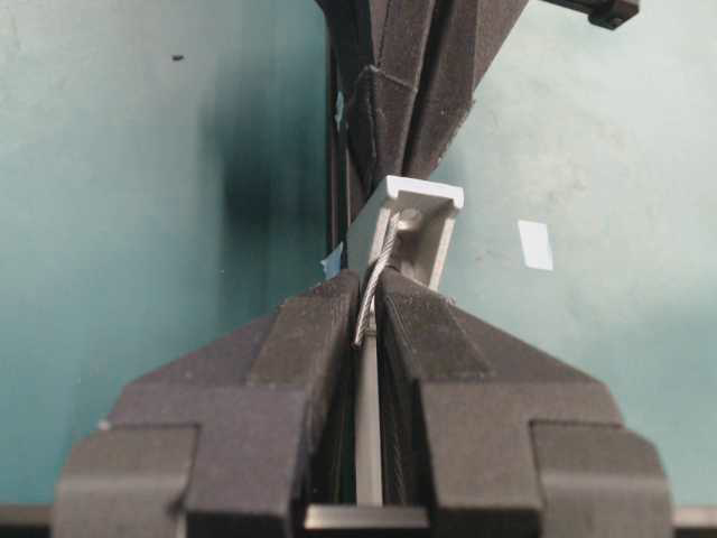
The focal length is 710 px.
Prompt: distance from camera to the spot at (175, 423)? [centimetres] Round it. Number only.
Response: 7

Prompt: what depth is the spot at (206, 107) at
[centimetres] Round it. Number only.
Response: 23

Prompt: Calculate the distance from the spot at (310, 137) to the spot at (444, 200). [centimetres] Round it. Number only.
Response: 9

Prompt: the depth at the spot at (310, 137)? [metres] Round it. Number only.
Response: 0.23

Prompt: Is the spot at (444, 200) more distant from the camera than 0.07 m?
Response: Yes.

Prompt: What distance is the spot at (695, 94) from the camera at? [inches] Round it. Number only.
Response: 12

